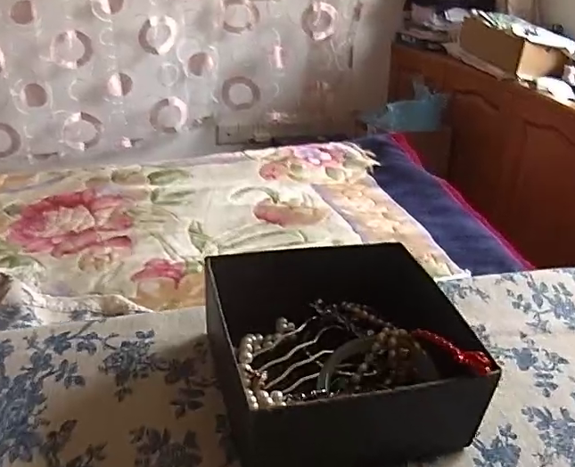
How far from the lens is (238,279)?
0.326 m

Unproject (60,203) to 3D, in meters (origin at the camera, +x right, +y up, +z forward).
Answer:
(-0.511, 0.081, 1.178)

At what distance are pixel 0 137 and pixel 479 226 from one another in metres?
1.674

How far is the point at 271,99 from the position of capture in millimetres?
2166

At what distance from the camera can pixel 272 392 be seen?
28.4cm

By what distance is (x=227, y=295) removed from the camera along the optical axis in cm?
32.6

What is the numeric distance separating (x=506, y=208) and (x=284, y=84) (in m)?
0.971

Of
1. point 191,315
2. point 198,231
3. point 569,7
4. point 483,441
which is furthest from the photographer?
point 569,7

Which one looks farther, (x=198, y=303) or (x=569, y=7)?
(x=569, y=7)

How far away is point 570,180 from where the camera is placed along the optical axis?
148.0cm

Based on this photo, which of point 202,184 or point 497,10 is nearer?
point 202,184

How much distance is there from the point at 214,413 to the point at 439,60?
1971 millimetres

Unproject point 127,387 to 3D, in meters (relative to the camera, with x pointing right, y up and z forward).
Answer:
(-0.092, -0.088, 0.298)

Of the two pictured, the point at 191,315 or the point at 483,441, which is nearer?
the point at 483,441

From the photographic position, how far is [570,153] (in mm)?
1472

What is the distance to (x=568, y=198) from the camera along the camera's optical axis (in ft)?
4.902

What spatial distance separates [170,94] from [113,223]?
1.079m

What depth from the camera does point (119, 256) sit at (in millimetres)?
984

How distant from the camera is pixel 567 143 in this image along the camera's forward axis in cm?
147.7

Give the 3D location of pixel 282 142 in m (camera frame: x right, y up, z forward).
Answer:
(-0.017, 0.375, 2.229)

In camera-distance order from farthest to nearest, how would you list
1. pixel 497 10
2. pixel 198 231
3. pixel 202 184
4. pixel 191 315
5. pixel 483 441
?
1. pixel 497 10
2. pixel 202 184
3. pixel 198 231
4. pixel 191 315
5. pixel 483 441

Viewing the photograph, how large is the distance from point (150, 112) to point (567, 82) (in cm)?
151.5

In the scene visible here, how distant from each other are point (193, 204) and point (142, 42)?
1.025 meters
